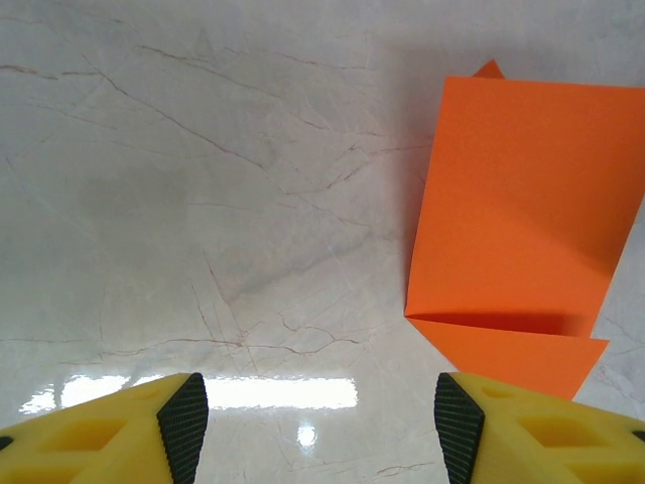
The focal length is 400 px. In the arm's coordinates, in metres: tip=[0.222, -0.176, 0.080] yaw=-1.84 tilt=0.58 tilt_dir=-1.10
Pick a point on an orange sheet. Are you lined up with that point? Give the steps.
Orange sheet: at (536, 182)
Spot straight below the gripper: (245, 324)
Gap right in the picture ≈ 0.109 m
Gap up in the picture ≈ 0.054 m
Picture right, in the arm's axes = (cos(yaw), sin(yaw)) = (cos(-1.84), sin(-1.84)) = (-0.266, -0.964)
Picture up, in the arm's axes = (-sin(yaw), cos(yaw)) = (0.964, -0.266)
Move = gap right × picture right + gap up × picture up = 0.109 × (-0.266, -0.964) + 0.054 × (0.964, -0.266) = (0.023, -0.119) m
Goal = tip + move = (0.222, -0.176) + (0.023, -0.119) = (0.245, -0.295) m
Length of the move = √(0.023² + (-0.119)²) = 0.121 m
Lined up (within 0.02 m)? 0.121 ≥ 0.02, so no
